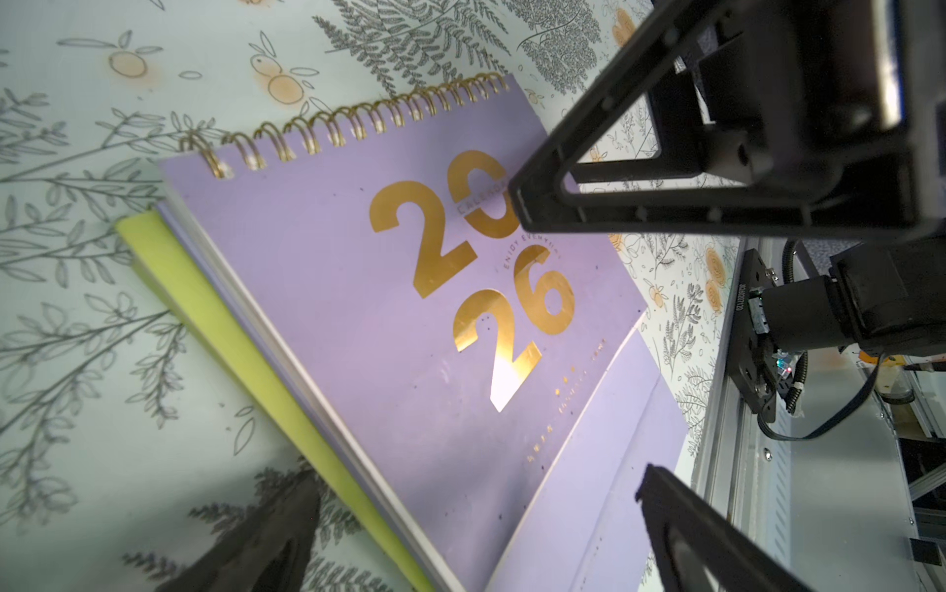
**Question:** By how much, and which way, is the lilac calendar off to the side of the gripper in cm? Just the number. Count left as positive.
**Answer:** +1.0

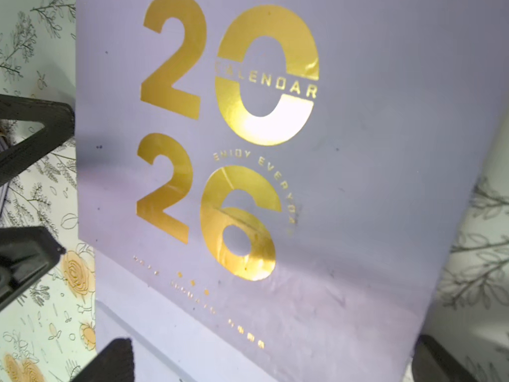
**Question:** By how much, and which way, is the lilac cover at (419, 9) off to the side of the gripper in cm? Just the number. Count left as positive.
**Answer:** -3.5

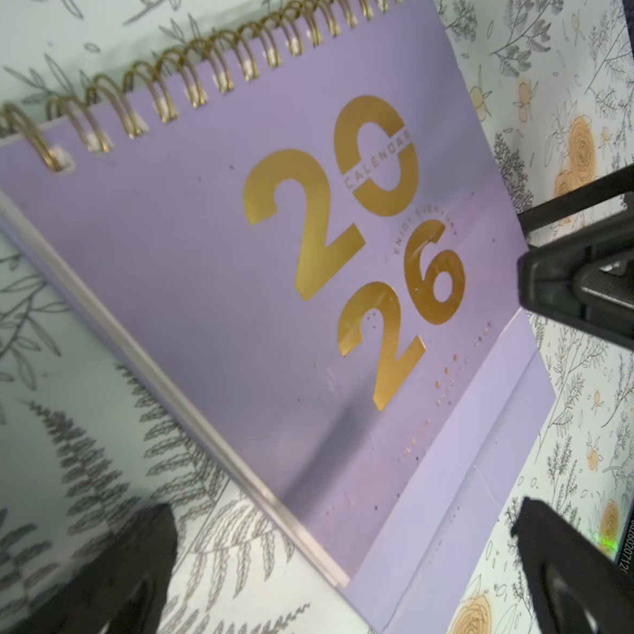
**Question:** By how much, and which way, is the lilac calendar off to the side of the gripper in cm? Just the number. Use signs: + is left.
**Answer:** +2.0

